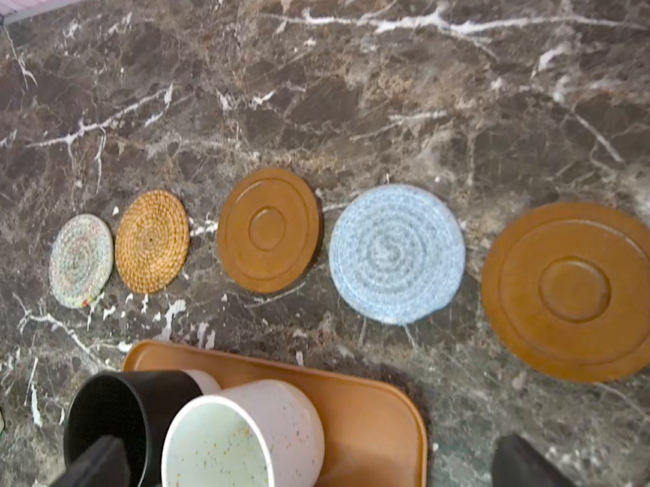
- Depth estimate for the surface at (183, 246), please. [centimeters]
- 41.3 centimeters
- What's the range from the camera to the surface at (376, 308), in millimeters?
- 327 millimeters
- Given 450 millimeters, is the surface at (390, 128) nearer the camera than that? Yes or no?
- Yes
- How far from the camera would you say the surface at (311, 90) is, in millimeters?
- 384 millimeters
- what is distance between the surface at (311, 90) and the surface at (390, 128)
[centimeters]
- 9.0 centimeters
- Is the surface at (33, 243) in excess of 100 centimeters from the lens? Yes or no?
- No
